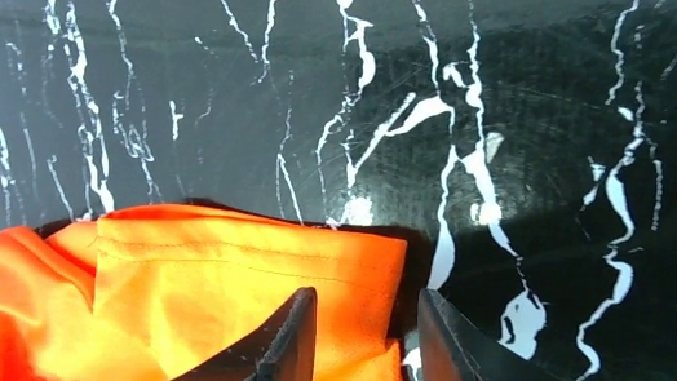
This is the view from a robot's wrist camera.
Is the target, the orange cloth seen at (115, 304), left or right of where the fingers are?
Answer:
left
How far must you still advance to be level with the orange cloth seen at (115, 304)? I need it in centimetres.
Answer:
3.7 centimetres
